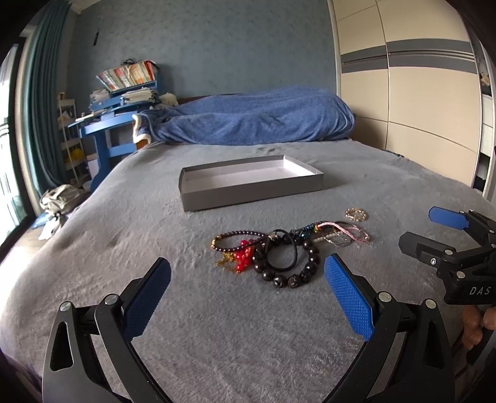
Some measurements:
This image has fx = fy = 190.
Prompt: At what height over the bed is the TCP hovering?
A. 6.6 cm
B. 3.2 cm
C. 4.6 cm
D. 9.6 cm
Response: A

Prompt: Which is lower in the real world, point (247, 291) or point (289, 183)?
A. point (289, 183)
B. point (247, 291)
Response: B

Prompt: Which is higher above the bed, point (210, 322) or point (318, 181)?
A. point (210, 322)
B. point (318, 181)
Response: B

